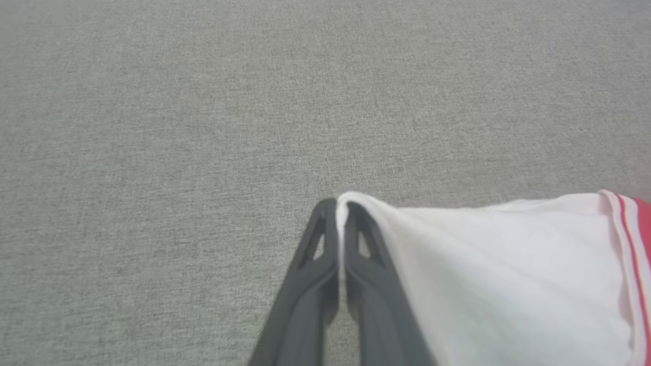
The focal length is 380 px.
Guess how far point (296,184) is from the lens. 21.1cm
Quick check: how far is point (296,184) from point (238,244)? 4.5cm
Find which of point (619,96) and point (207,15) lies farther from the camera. point (207,15)
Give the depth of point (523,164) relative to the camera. 21.4cm
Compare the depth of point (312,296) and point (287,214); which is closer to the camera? point (312,296)
